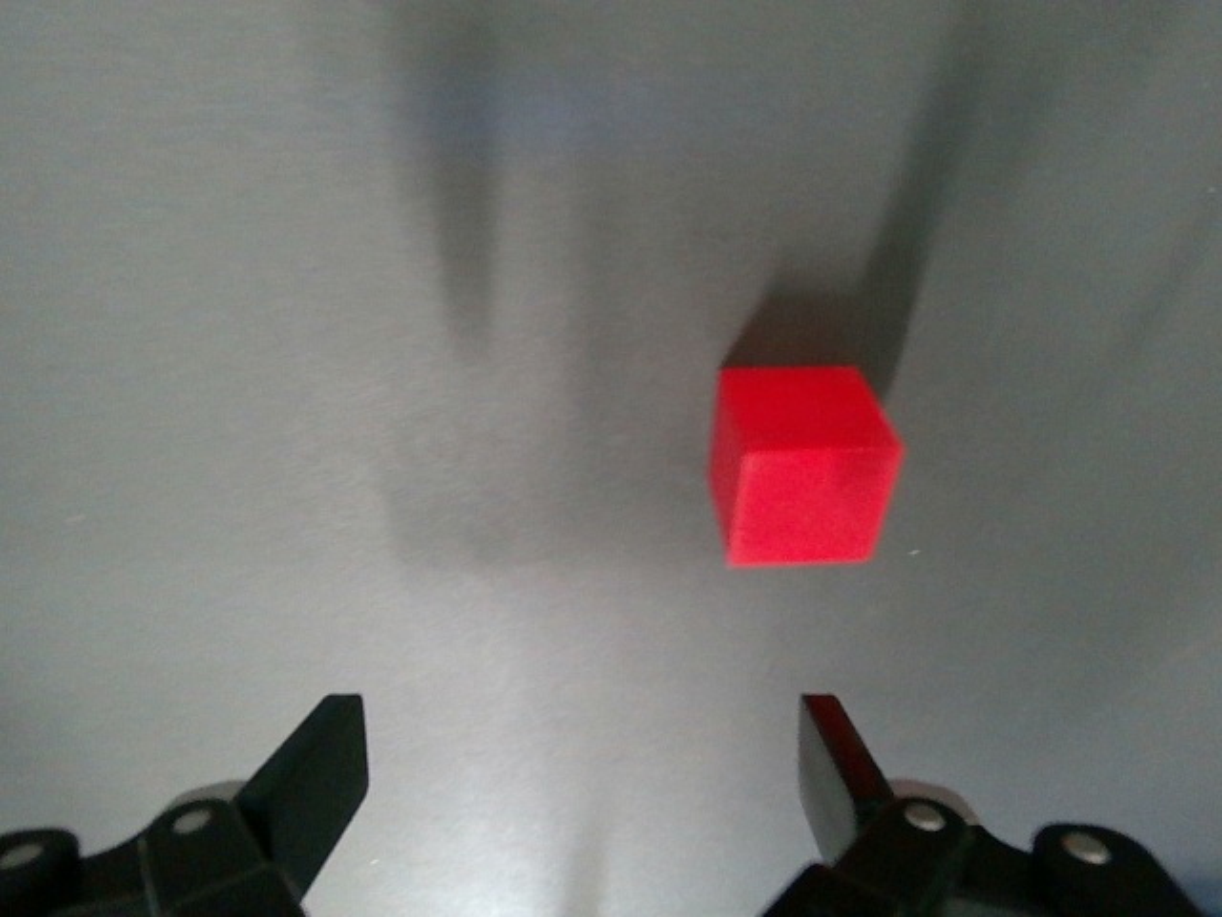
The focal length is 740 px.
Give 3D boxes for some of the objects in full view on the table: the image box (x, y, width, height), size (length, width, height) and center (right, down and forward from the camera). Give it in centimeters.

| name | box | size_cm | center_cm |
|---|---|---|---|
| red cube | [708, 367, 195, 200] | [3.6, 3.3, 3.6] | [4.3, -0.1, 17.7] |

